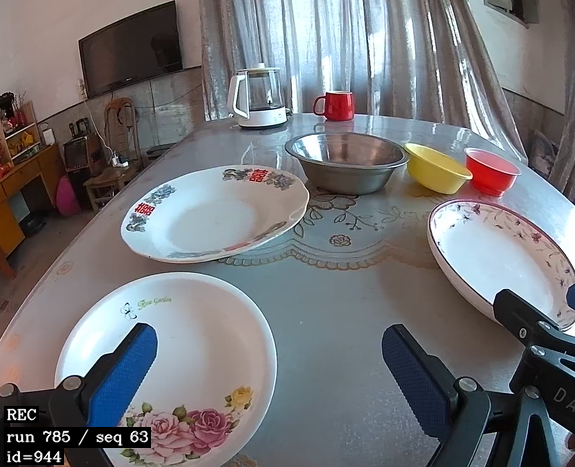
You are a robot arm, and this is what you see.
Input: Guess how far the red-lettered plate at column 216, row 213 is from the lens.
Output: 30.4 cm
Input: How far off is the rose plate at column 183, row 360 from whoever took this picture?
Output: 15.5 cm
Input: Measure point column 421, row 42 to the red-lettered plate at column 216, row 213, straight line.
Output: 190.1 cm
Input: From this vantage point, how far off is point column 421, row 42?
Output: 131.5 cm
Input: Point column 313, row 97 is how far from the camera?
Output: 171.9 cm
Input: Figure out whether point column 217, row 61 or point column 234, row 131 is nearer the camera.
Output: Point column 234, row 131
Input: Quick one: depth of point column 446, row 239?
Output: 25.5 cm
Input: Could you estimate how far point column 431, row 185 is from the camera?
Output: 33.9 cm
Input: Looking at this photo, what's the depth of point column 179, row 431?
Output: 11.3 cm
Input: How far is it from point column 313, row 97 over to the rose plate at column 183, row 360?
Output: 189.4 cm
